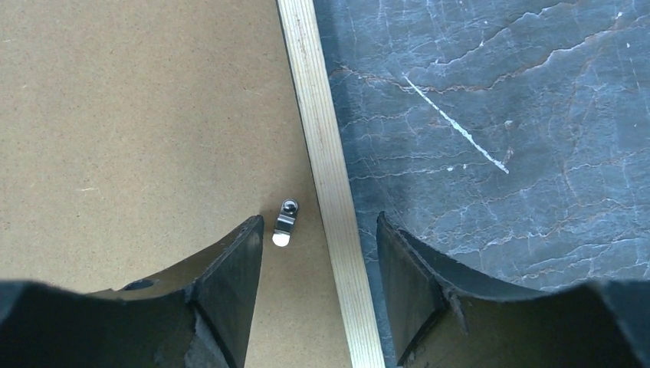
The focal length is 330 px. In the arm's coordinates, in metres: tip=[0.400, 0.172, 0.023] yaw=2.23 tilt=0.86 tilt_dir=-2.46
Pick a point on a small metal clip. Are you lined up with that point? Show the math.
Small metal clip: at (285, 221)
Where the gripper would land, going straight down: (320, 220)
Offset right in the picture ≈ -0.016 m
Offset up in the picture ≈ -0.001 m
Picture right, in the arm's axes = (cos(yaw), sin(yaw)) = (cos(2.23), sin(2.23)) = (-0.612, 0.790)
Picture up, in the arm's axes = (-sin(yaw), cos(yaw)) = (-0.790, -0.612)
Move = offset right × picture right + offset up × picture up = -0.016 × (-0.612, 0.790) + (-0.001) × (-0.790, -0.612) = (0.011, -0.012) m
Target = tip + move = (0.400, 0.172) + (0.011, -0.012) = (0.411, 0.160) m
Distance to move = √(0.011² + (-0.012)²) = 0.016 m
Lined up (within 0.02 m)? 0.016 < 0.02, so yes
